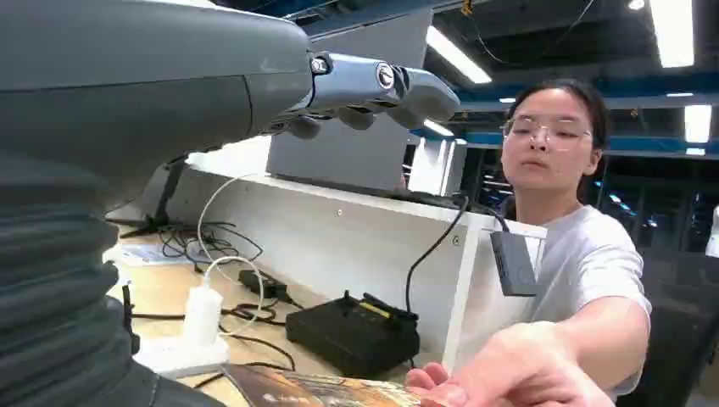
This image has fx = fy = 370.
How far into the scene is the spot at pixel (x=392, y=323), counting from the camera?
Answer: 63.2 cm.
